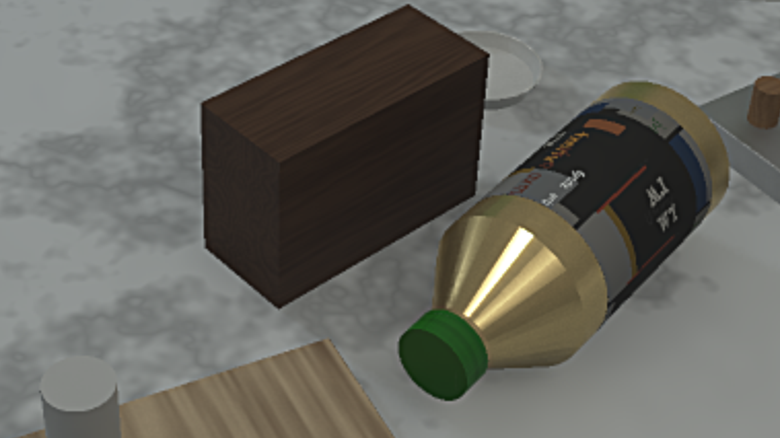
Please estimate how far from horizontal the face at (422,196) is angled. 90 deg
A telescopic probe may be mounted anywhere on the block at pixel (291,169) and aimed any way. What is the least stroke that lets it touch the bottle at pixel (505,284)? 1.1 inches
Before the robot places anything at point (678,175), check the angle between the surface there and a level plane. 50 deg
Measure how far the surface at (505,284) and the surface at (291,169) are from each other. 3.5 inches
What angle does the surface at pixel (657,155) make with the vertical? 60 deg
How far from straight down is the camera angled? 49 deg
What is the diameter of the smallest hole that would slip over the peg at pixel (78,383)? 1.0 inches
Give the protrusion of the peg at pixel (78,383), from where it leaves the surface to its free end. 2.0 inches
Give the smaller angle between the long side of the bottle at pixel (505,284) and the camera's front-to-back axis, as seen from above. 35 deg
